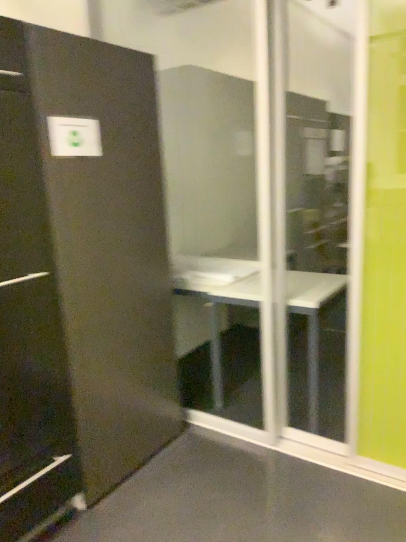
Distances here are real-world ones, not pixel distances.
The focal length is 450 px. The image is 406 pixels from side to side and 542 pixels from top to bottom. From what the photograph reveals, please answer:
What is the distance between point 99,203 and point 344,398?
1.41 metres

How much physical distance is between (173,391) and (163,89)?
2013 mm

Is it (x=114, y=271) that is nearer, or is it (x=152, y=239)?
(x=114, y=271)

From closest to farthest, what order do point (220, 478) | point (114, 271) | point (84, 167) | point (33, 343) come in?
point (33, 343), point (84, 167), point (114, 271), point (220, 478)

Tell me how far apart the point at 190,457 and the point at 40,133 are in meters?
1.61

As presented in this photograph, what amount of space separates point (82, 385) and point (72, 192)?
75 centimetres

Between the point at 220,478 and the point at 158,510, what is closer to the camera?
the point at 158,510

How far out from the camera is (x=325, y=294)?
2311mm

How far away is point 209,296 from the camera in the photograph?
98.5 inches

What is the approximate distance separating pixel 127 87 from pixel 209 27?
4.47 ft

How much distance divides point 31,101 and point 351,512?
1.96m

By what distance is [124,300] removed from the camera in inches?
79.3

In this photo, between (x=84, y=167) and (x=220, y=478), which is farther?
(x=220, y=478)

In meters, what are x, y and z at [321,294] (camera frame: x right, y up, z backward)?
(0.60, -0.15, -2.29)

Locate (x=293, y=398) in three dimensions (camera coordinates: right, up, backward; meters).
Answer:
(0.52, -0.76, -2.58)

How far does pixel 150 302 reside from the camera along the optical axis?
2170 mm

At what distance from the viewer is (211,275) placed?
272 centimetres

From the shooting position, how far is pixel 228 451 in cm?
225

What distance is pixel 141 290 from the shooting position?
212cm

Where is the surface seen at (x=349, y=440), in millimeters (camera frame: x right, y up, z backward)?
(681, -813, -2105)

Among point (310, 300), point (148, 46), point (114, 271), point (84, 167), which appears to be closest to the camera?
point (84, 167)

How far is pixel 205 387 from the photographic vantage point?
9.46ft

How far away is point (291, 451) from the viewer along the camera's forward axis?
2.21m
